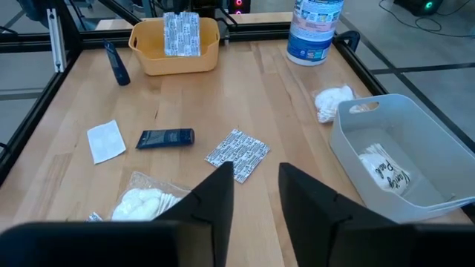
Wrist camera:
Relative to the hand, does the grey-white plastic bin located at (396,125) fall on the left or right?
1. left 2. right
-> 2. right
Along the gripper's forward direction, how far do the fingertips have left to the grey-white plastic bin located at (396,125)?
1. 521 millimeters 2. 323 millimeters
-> 2. 323 millimeters
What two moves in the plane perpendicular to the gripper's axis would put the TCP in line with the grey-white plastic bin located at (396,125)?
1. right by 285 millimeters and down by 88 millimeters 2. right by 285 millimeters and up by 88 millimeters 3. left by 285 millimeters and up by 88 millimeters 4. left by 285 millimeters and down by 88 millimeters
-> 1. right by 285 millimeters and down by 88 millimeters
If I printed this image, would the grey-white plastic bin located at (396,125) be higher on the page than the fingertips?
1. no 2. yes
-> 2. yes
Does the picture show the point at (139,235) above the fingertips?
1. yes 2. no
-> 2. no
